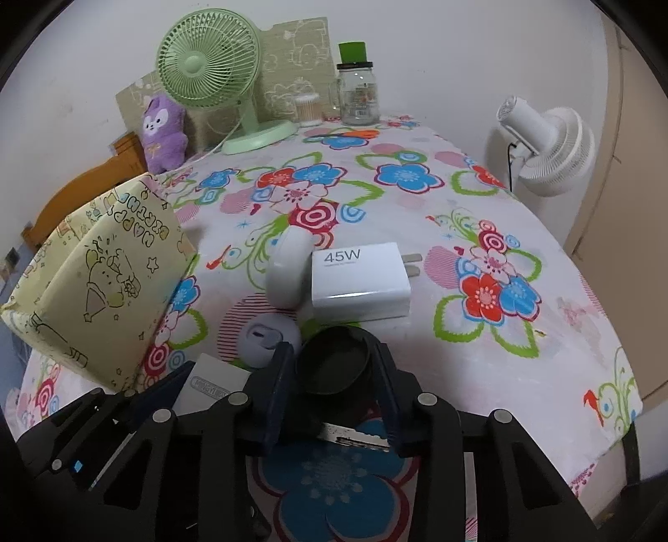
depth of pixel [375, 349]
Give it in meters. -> 0.114
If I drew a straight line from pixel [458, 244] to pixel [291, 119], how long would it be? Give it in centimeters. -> 56.1
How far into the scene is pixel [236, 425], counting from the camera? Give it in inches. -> 2.6
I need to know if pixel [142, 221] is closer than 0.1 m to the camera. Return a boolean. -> false
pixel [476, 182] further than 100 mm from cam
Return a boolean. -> true
